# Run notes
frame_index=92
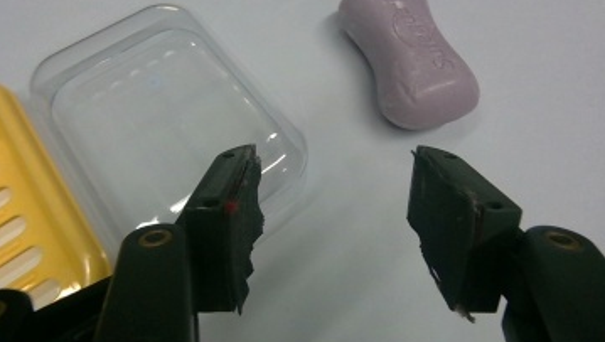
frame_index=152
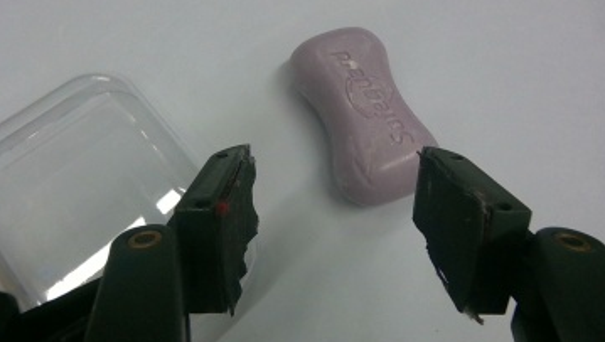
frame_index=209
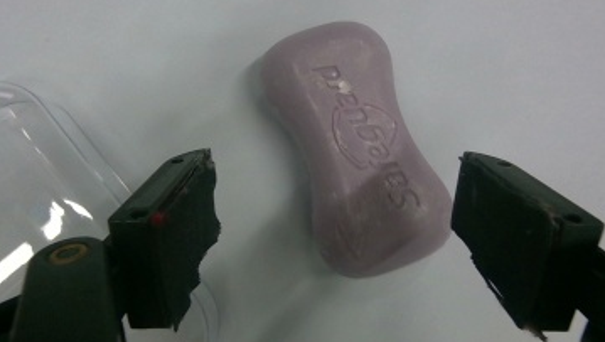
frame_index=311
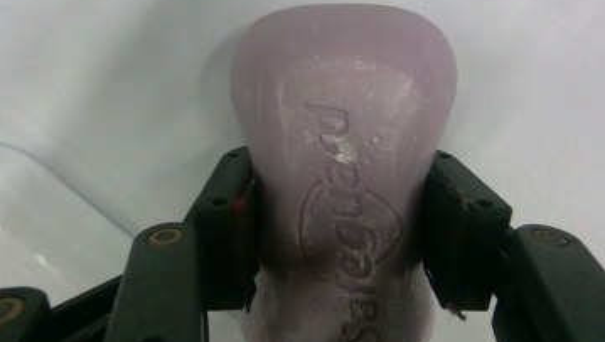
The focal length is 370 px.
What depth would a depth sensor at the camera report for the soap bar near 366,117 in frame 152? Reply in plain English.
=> Maybe 0.165 meters.
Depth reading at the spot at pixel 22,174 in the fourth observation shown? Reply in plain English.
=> Somewhere near 0.113 meters.
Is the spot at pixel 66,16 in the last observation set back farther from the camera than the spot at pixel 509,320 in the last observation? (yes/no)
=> Yes
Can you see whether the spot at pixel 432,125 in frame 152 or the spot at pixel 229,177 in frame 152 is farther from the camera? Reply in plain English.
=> The spot at pixel 432,125 in frame 152, by depth.
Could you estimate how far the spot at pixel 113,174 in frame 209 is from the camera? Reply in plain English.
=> The depth is 0.145 meters.
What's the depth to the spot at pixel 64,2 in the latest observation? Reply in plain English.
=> That's 0.100 meters.
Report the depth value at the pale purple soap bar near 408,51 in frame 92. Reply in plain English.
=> Looks like 0.178 meters.
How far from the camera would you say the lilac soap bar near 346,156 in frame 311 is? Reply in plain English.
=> It's 0.069 meters away.
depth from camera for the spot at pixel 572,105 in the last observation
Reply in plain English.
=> 0.102 meters or so.
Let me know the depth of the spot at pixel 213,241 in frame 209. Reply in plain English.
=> Somewhere near 0.097 meters.
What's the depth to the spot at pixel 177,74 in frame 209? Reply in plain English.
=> It's roughly 0.154 meters from the lens.
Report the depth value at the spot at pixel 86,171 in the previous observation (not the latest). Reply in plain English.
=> Its depth is about 0.145 meters.
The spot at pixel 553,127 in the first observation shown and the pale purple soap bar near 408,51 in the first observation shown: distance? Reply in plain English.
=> It comes to 0.096 meters.
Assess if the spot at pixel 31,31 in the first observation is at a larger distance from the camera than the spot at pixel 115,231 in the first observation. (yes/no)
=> Yes
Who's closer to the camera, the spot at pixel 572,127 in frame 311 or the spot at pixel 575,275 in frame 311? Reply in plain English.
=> Closer: the spot at pixel 575,275 in frame 311
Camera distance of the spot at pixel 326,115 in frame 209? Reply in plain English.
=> Around 0.124 meters.
